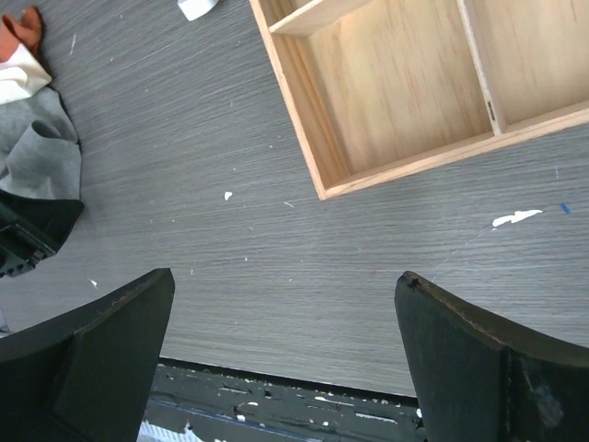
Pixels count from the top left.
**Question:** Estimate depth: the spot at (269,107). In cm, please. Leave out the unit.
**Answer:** 32.3

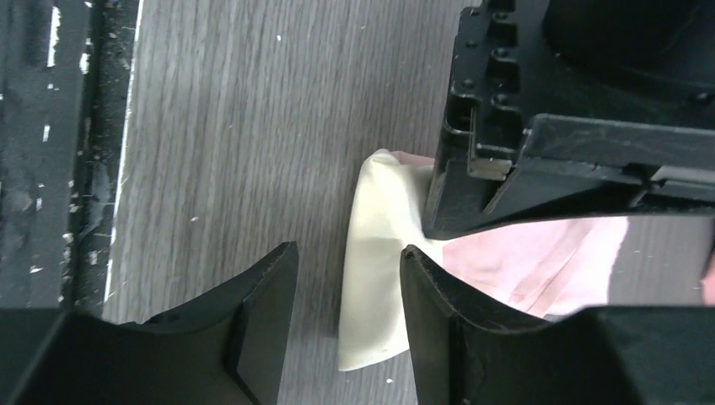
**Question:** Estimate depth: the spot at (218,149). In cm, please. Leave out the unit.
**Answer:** 13.5

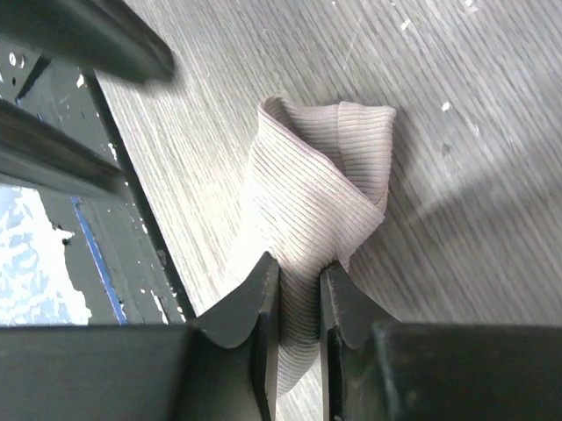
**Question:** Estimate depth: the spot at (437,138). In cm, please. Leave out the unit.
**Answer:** 13.5

